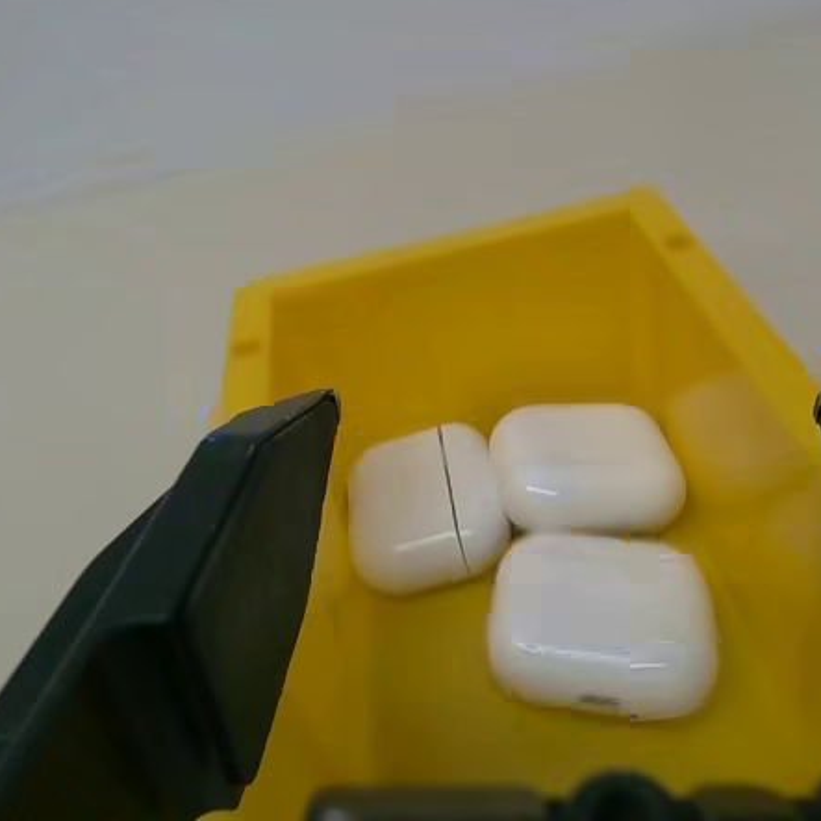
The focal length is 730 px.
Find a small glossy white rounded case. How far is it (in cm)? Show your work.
Location: (599, 625)
Edge pixels: (490, 615), (715, 636)
Apparent span = sqrt((715 - 490)**2 + (636 - 615)**2) = 226 px
True span ~ 5.1 cm
Distance = focal length * true span / apparent span = 730 * 5.1 / 226 = 16.5 cm
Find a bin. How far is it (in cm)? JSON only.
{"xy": [595, 301], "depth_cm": 20.6}
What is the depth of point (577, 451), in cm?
19.4
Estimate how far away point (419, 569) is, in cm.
18.8
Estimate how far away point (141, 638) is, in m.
0.058
